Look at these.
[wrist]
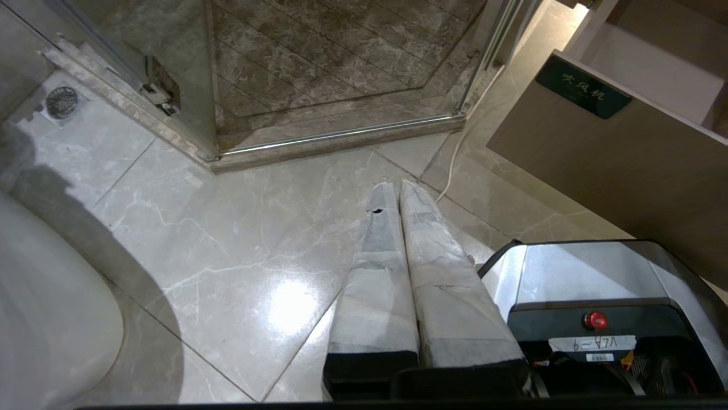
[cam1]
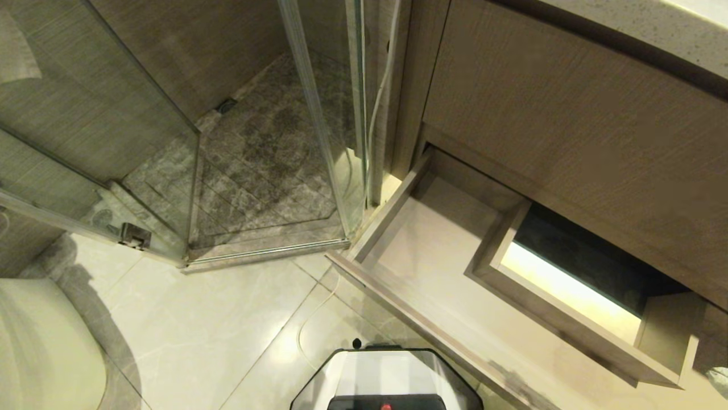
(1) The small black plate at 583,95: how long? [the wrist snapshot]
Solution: around 9.6 cm
